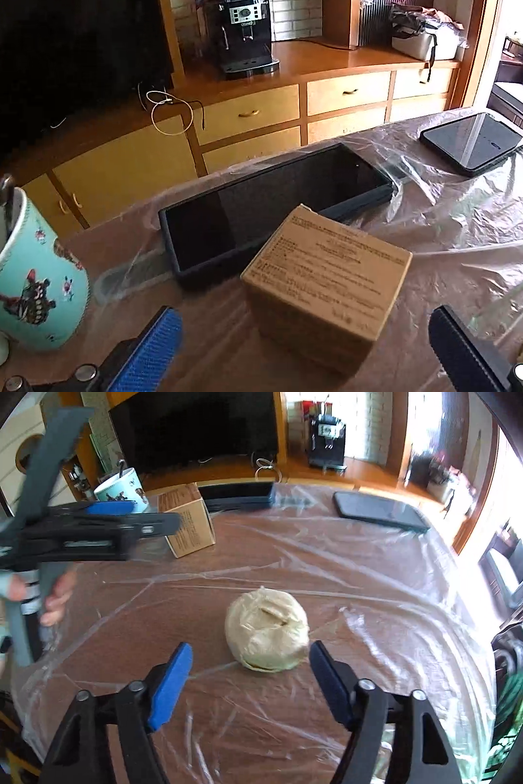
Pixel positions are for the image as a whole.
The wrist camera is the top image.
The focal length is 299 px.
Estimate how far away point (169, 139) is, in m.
0.98
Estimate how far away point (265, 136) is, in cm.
119.0
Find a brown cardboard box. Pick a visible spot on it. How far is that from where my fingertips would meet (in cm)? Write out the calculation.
Where the fingertips would meet: at (302, 307), depth ~ 13.1 cm
Brown cardboard box: at (326, 281), depth ~ 11.0 cm
Forward = object depth - fingertip depth = 11.0 - 13.1 = -2.1 cm
Right of the fingertips ~ 0.9 cm
Down from the fingertips ~ -1.6 cm
Distance = sqrt(forward**2 + right**2 + down**2) = sqrt((-2.1)**2 + 0.9**2 + (-1.6)**2) = 2.8 cm
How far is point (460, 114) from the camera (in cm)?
30.0
